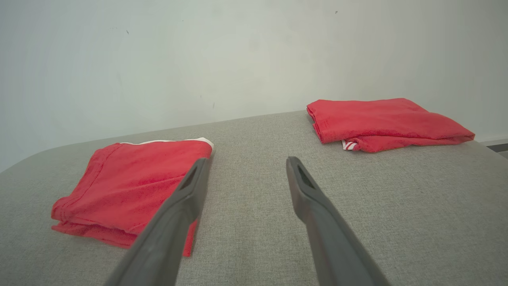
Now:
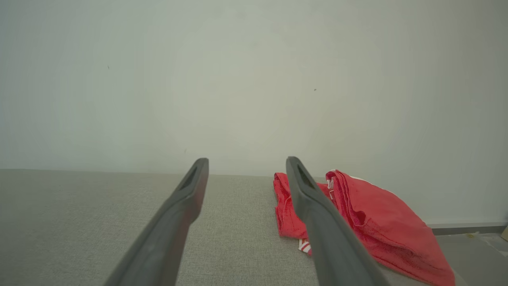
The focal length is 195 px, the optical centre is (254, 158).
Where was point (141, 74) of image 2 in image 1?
[159, 32]
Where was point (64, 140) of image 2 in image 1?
[105, 113]
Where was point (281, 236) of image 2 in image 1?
[323, 143]
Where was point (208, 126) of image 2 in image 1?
[232, 74]
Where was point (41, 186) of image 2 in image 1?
[102, 146]
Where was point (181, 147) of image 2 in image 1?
[210, 100]
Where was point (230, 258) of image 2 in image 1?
[282, 162]
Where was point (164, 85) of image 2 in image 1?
[183, 39]
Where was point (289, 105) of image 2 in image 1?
[310, 34]
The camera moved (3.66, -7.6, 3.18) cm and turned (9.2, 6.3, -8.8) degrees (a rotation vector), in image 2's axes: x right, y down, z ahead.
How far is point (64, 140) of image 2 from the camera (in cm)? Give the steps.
In image 1: (105, 113)
Lens distortion: too large to triangulate
Estimated depth ≈ 58.9 cm
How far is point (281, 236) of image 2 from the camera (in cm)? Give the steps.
In image 1: (323, 143)
Lens distortion: small
Without the rotation = (323, 143) rotated by (-9.2, -6.3, 8.8) degrees = (299, 183)
Shift in y = 183 − 236 = -53 px
Pixels from centre = 183 − 158 = 25 px
Depth = (focal length × move down − pixels from centre × move ahead) ÷ shift = (195 × (-7.6) − 25 × 3.18) ÷ (-53) = (-1482 − 79.5) ÷ (-53) = -1561.5 ÷ (-53) = 29.5 cm
